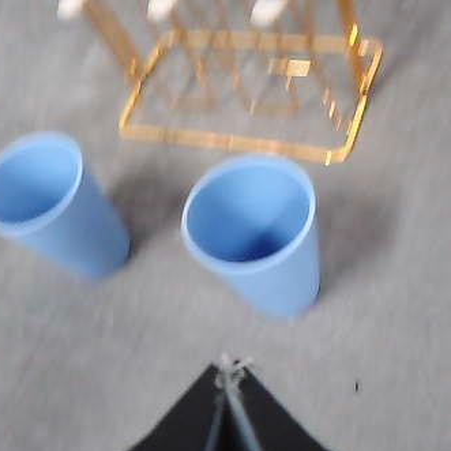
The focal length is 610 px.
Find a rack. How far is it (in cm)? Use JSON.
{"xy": [236, 59], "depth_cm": 58.6}
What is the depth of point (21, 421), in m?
0.468
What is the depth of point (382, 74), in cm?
52.6
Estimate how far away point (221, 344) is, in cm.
45.4
